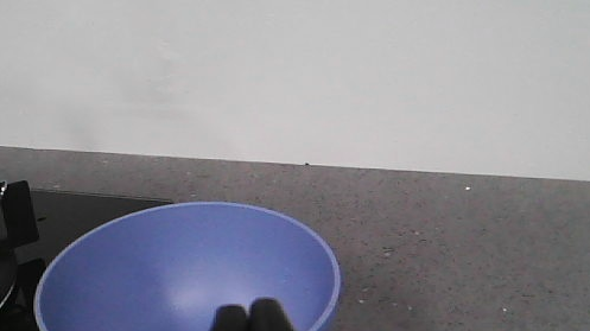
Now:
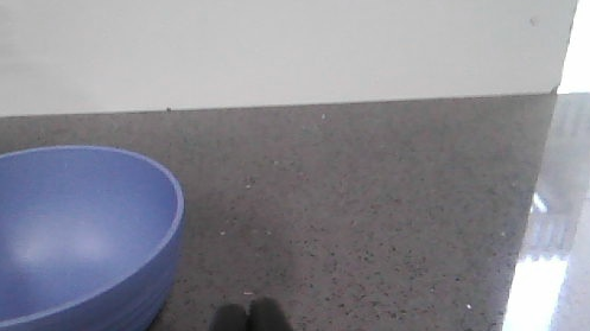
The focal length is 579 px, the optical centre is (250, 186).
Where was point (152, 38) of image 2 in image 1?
[301, 96]
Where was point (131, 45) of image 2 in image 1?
[280, 101]
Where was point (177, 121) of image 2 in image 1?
[315, 177]
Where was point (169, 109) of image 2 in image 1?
[307, 164]
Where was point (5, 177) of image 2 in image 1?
[170, 225]
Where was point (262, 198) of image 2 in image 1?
[402, 270]
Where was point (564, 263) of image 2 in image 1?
out of view
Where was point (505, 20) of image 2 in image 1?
out of view
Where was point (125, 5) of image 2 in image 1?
[280, 64]
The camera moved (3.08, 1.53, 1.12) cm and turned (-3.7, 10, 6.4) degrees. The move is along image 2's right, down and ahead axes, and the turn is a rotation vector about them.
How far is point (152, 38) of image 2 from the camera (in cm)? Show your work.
Match in image 1: (301, 96)
Lens distortion: small
With the camera's turn undone = (301, 96) rotated by (3.7, -10, -6.4) degrees = (187, 58)
Disparity in x = 187 - 152 = 35 px
Pixels from centre = 187 - 250 = -63 px
Depth = (focal length * move right - pixels from centre * move ahead) / disparity = (579 * 3.08 - (-63) * 1.12) / 35 = (1783.32 - (-70.56)) / 35 = 1853.88 / 35 = 53.0 cm
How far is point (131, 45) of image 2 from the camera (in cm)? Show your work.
Match in image 1: (280, 101)
Lens distortion: small
With the camera's turn undone = (280, 101) rotated by (3.7, -10, -6.4) degrees = (166, 64)
Disparity in x = 166 - 131 = 35 px
Pixels from centre = 166 - 250 = -84 px
Depth = (focal length * move right - pixels from centre * move ahead) / disparity = (579 * 3.08 - (-84) * 1.12) / 35 = (1783.32 - (-94.08)) / 35 = 1877.4 / 35 = 53.6 cm
